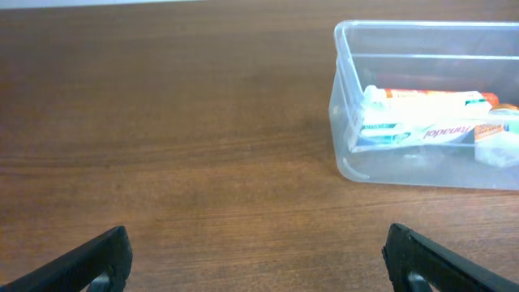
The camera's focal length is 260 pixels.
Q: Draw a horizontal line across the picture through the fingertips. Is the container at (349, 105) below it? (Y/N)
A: N.
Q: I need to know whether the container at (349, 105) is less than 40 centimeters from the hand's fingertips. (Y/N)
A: Y.
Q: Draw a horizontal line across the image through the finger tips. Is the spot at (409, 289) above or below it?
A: Below.
